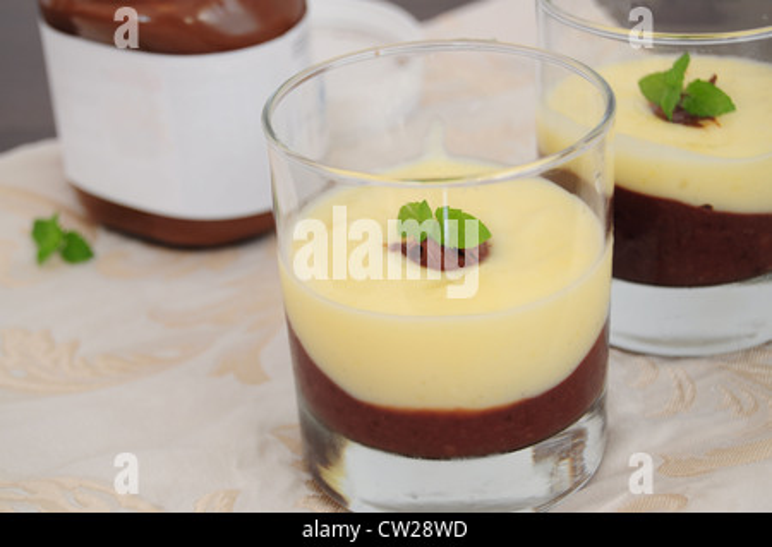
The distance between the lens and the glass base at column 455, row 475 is 42.2cm.
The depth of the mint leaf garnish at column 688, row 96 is 47.3cm.
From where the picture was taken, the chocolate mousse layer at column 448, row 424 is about 41.5cm away.
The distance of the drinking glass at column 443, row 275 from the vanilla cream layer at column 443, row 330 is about 1.5cm.
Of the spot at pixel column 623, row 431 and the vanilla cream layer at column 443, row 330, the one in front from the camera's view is the vanilla cream layer at column 443, row 330.
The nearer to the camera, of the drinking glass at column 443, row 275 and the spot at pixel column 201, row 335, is the drinking glass at column 443, row 275.
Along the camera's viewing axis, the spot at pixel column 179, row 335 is 51.9cm out.
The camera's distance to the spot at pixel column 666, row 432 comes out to 46.0cm.
